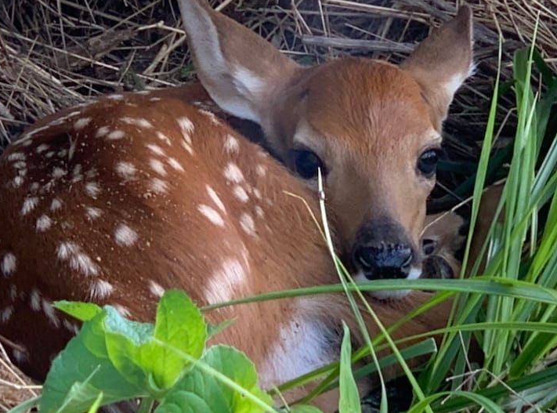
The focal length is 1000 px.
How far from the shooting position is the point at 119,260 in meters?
2.18

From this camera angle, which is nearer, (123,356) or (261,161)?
(123,356)

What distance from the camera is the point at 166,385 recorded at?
1.39 metres

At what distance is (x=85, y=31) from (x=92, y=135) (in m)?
1.27

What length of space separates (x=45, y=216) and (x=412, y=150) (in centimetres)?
113

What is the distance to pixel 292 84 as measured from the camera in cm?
321

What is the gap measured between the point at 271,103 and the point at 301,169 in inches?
12.8

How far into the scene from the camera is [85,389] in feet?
4.47

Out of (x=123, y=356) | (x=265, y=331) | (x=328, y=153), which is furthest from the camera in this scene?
(x=328, y=153)

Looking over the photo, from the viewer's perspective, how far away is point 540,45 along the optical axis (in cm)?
333

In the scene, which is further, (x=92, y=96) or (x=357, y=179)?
(x=92, y=96)

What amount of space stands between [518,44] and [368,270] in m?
1.24

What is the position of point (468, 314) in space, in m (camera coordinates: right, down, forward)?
(0.42, 0.24, 2.17)

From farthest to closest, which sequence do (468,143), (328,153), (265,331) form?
(468,143), (328,153), (265,331)

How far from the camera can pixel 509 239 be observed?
88.7 inches

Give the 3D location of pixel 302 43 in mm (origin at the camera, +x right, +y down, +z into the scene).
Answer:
(92, -613, 3740)

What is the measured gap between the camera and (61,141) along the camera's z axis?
104 inches

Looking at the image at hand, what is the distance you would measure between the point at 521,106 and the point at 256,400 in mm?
1551

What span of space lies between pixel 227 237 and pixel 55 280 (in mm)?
437

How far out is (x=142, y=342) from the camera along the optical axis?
1.40 meters

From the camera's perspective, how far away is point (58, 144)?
8.63 ft

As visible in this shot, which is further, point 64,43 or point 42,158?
point 64,43

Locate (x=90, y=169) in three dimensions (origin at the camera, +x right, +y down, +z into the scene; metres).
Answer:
(-0.46, -0.09, 2.45)
